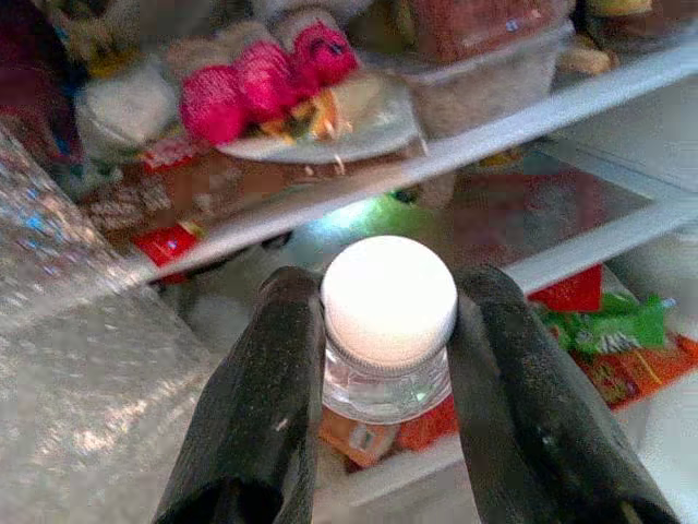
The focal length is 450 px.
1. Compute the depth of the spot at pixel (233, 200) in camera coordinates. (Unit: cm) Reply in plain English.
25 cm from the camera.
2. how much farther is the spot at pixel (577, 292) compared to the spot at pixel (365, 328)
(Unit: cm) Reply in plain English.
The gap is 38 cm.
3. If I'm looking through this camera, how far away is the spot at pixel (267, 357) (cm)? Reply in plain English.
Estimated at 7 cm.
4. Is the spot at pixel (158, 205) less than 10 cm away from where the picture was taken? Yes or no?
no
